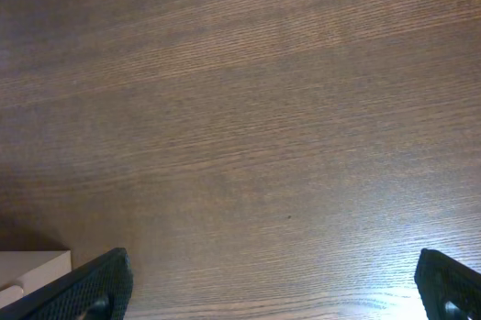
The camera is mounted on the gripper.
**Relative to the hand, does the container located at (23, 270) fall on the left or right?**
Left.

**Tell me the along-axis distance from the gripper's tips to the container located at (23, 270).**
123 mm.

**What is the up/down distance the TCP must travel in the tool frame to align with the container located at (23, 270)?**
Down: 134 mm.

